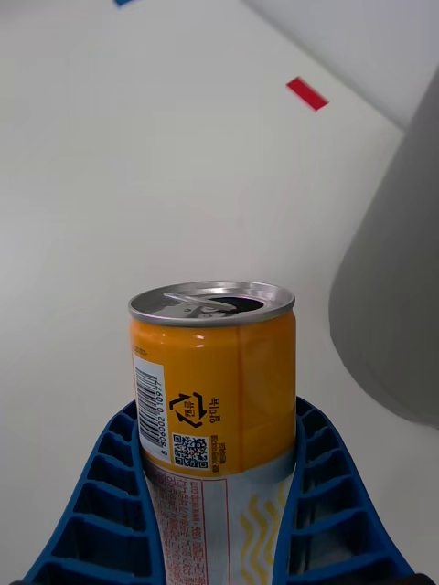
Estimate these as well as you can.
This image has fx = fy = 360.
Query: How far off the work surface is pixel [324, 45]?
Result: roughly 2.4 centimeters
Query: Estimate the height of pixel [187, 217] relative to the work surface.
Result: roughly 0.0 centimeters
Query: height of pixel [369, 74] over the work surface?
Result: roughly 2.6 centimeters
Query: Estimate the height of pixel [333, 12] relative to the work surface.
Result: roughly 5.7 centimeters
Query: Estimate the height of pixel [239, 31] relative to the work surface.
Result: roughly 0.0 centimeters
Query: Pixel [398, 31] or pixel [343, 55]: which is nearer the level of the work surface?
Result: pixel [343, 55]
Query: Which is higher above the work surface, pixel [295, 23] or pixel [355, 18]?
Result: pixel [355, 18]
